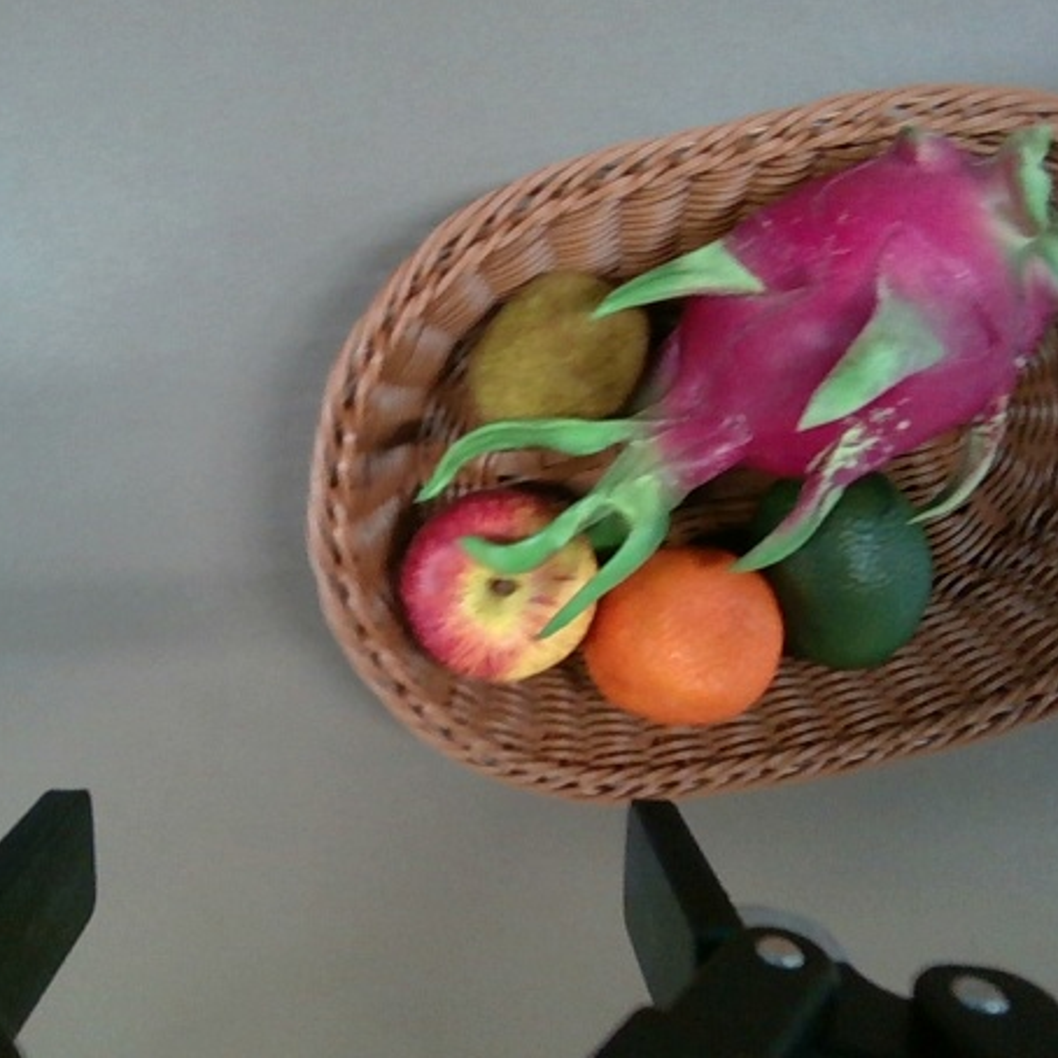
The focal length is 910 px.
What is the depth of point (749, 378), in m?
0.287
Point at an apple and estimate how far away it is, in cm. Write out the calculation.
Pixel: (485, 604)
Opposite edges: (446, 506), (552, 665)
Size in pixels = sqrt((552 - 446)^2 + (665 - 506)^2) = 191 px
Real size ≈ 6.8 cm
Depth = focal length * real size / size in pixels = 910 * 6.8 / 191 = 32.4 cm
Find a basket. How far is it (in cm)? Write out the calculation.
Pixel: (378, 415)
Opposite edges: (695, 128), (801, 779)
Size in pixels = sqrt((801 - 695)^2 + (779 - 128)^2) = 660 px
Real size ≈ 24.7 cm
Depth = focal length * real size / size in pixels = 910 * 24.7 / 660 = 34.1 cm
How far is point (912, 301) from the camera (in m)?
0.257
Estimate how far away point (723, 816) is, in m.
0.423
